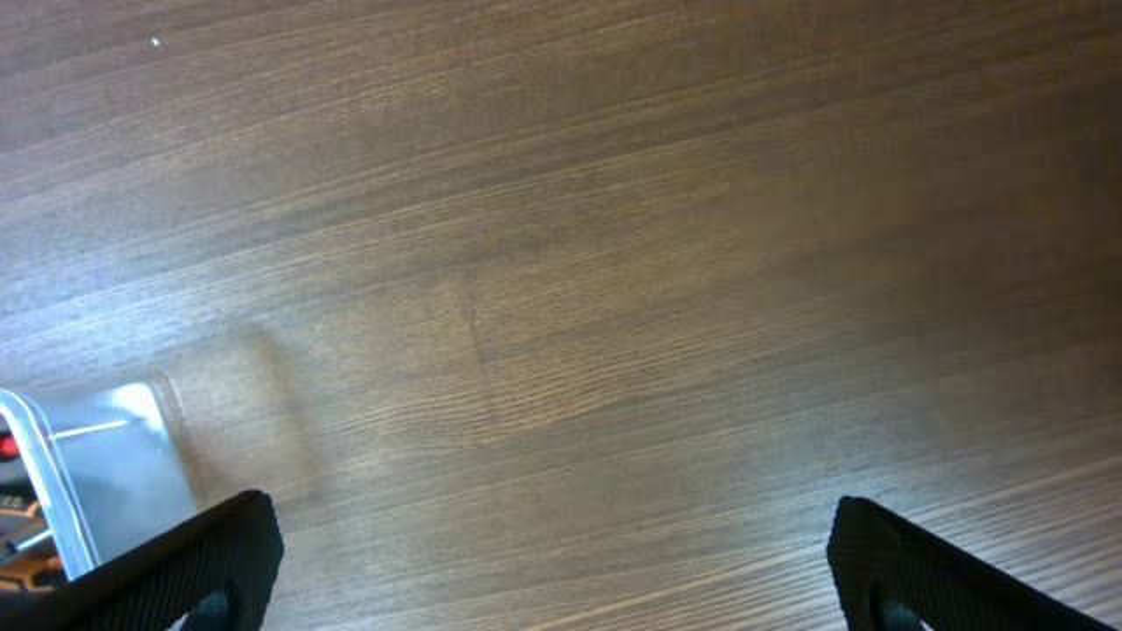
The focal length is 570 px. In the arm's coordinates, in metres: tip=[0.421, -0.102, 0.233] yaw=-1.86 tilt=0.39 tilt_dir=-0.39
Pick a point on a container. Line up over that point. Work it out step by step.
Container: at (99, 456)
Going straight down, the gripper lands at: (541, 353)
Offset right in the picture ≈ -0.268 m
Offset up in the picture ≈ -0.063 m
Picture right, in the arm's axes = (cos(yaw), sin(yaw)) = (cos(-1.86), sin(-1.86)) = (-0.285, -0.958)
Picture up, in the arm's axes = (-sin(yaw), cos(yaw)) = (0.958, -0.285)
Move = offset right × picture right + offset up × picture up = -0.268 × (-0.285, -0.958) + (-0.063) × (0.958, -0.285) = (0.016, 0.275) m
New position = tip + move = (0.421, -0.102) + (0.016, 0.275) = (0.437, 0.173) m
Distance to move = √(0.016² + 0.275²) = 0.275 m
Lined up before the move (within 0.02 m)? 0.275 ≥ 0.02, so no
